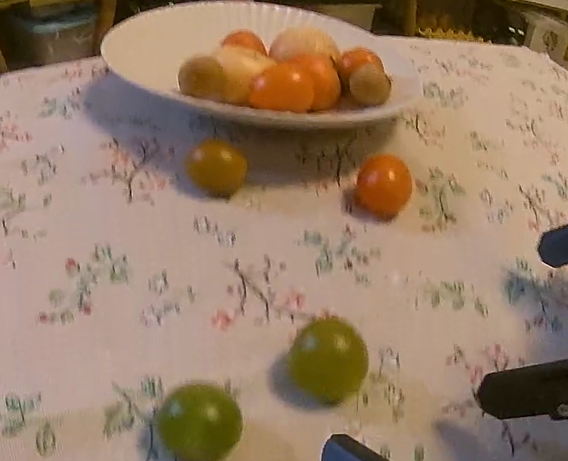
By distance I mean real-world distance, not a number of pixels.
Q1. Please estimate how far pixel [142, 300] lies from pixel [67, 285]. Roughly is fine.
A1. Going straight from pixel [142, 300] to pixel [67, 285] covers 3 cm.

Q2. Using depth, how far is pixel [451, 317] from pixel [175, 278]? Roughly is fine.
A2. Between pixel [451, 317] and pixel [175, 278], the distance is 13 cm.

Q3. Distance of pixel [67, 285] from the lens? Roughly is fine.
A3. From the viewpoint of this photo, pixel [67, 285] is 22 cm away.

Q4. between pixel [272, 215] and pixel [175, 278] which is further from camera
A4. From the camera's viewpoint, the farther of pixel [272, 215] and pixel [175, 278] is pixel [272, 215].

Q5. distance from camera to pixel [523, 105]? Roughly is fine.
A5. Along the camera's viewing axis, pixel [523, 105] is 44 cm out.

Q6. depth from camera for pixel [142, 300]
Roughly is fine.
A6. By my estimate, pixel [142, 300] is 22 cm from the camera.

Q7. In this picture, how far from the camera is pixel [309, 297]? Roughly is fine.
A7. Measured from the camera, pixel [309, 297] is 23 cm away.

